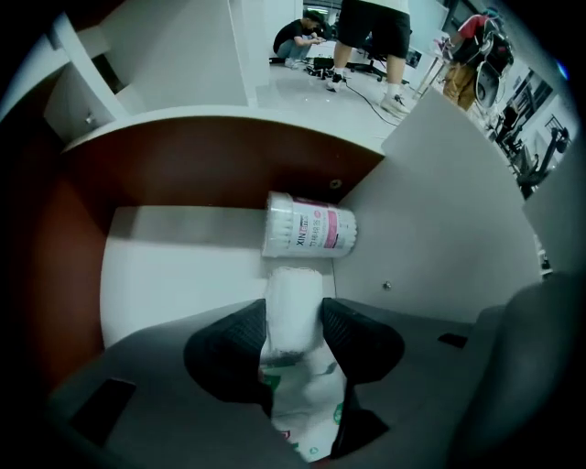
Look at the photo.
Input: What distance is the spot at x=345, y=118 from the camera at?
Output: ~74.4 cm.
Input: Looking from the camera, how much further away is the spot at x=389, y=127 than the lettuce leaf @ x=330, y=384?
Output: No lettuce leaf in view.
Input: Point to the open drawer, then give the depth in centimetres.
Output: x=174, y=275, 15.7 cm
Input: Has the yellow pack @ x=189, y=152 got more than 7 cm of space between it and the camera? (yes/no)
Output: Not in view.
Input: Depth estimate for the spot at x=296, y=114, please.
Output: ~75.0 cm.
